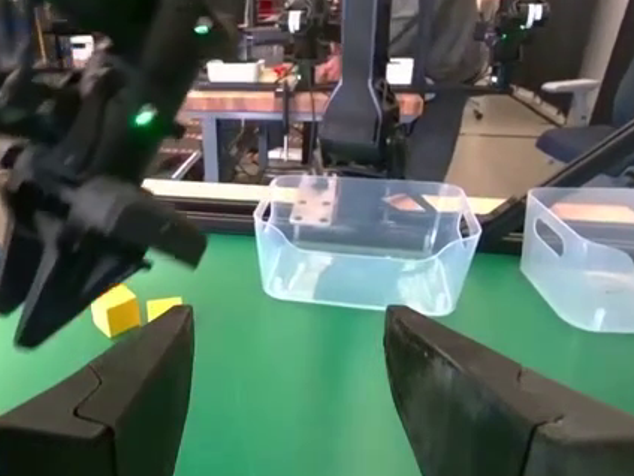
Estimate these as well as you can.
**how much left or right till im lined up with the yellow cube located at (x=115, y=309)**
Left by 0.122 m.

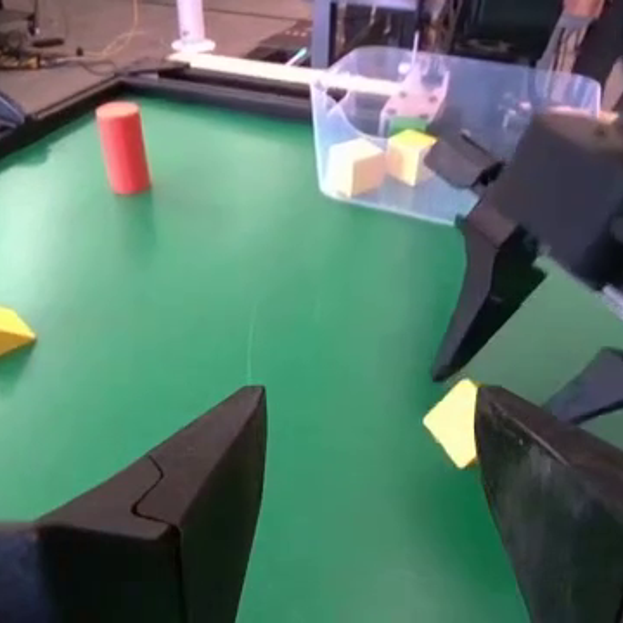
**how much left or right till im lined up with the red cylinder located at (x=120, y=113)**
Left by 0.158 m.

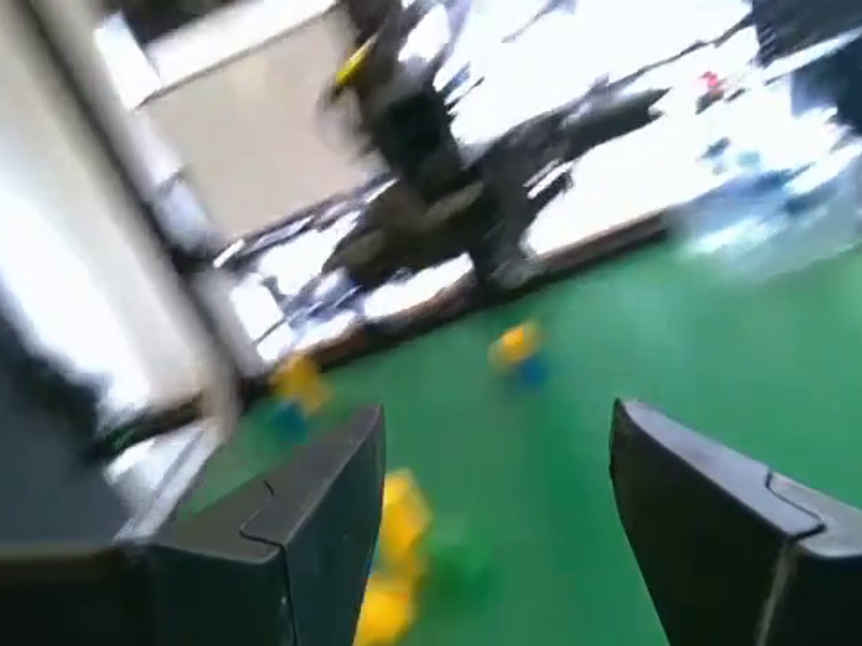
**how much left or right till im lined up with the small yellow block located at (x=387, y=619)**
Left by 0.046 m.

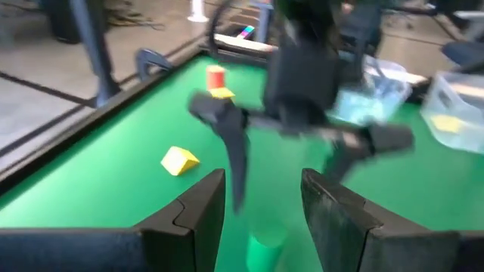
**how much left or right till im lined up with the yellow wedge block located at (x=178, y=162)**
Left by 0.097 m.

